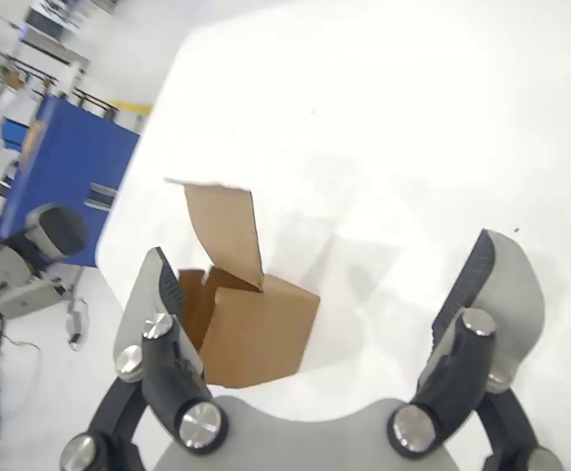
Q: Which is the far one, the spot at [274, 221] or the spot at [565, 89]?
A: I'd go with the spot at [274, 221].
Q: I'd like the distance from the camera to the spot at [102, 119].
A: 1204 millimeters.
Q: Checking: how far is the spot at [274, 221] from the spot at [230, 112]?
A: approx 237 millimeters
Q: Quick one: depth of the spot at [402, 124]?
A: Roughly 270 millimeters from the viewpoint.
